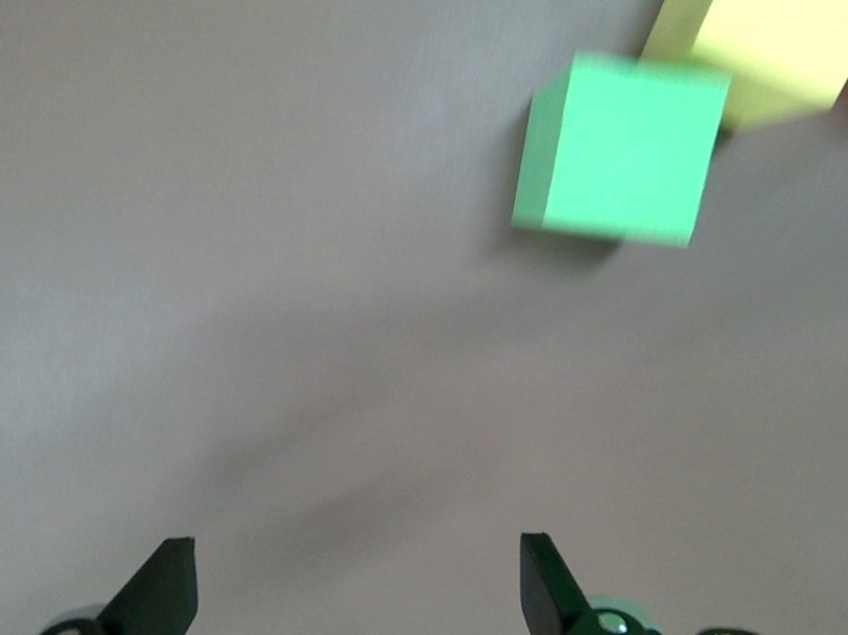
Work out how much the end effector should move sideways and vertically to point at the block at (622, 134). Answer: 10 centimetres to the right and 14 centimetres up.
Estimate the distance between the camera and the block at (622, 134). Answer: 21 centimetres.
